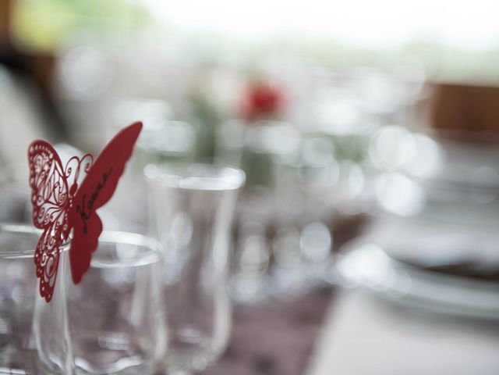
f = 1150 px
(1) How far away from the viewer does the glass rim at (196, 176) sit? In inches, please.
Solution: about 30.3 inches
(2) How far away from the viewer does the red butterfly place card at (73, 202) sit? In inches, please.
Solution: about 22.6 inches
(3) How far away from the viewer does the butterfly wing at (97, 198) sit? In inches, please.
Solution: about 23.1 inches
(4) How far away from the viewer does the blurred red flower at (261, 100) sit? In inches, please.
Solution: about 51.0 inches
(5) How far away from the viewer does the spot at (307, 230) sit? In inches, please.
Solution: about 44.4 inches
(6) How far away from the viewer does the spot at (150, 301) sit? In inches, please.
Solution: about 25.2 inches
